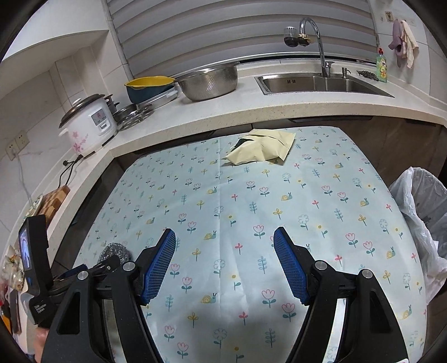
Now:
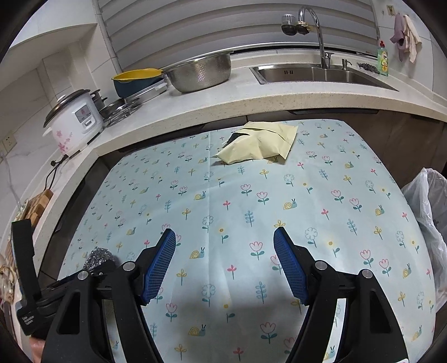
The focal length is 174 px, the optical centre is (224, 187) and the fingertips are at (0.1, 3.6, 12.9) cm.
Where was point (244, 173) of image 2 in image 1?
[249, 172]
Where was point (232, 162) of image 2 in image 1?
[238, 163]
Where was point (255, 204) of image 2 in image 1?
[258, 196]
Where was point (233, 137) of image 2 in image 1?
[240, 142]
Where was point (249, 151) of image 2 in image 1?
[253, 154]
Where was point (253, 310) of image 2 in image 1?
[255, 280]
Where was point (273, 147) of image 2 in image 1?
[273, 150]
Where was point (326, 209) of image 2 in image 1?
[316, 201]
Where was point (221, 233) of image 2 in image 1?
[230, 219]
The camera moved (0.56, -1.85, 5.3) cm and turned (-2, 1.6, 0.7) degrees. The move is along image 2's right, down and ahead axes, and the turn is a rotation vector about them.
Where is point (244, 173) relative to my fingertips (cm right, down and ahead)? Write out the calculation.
Same point in image 1: (249, 172)
Lens distortion: small
Corrected for the turn = (249, 172) rotated by (2, -1.6, -0.7) degrees = (244, 166)
Disparity in y = 166 - 173 = -7 px, too small to triangulate
Estimated depth ~ 28.5 cm
Right of the camera = (x - centre x) * depth / focal length = (244 - 224) * 28.5 / 174 = 3.3 cm
Down from the camera = (y - centre y) * depth / focal length = (173 - 187) * 28.5 / 174 = -2.3 cm
From the fingertips = (right, down, depth) - fingertips = (3.3, -2.3, 28.5) - (0.1, 3.6, 12.9) = (3.2, -5.9, 15.6) cm
Between the fingers? no
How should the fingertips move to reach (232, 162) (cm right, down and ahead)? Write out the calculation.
Same point in image 1: (238, 163)
Lens distortion: small
Corrected for the turn = (238, 163) rotated by (2, -1.6, -0.7) degrees = (233, 157)
Disparity in y = 157 - 162 = -5 px, too small to triangulate
Estimated depth ~ 30.6 cm
Right of the camera ~ 1.3 cm
Down from the camera ~ -4.6 cm
From the fingertips = (right, down, depth) - fingertips = (1.3, -4.6, 30.6) - (0.1, 3.6, 12.9) = (1.2, -8.2, 17.7) cm
Between the fingers? no
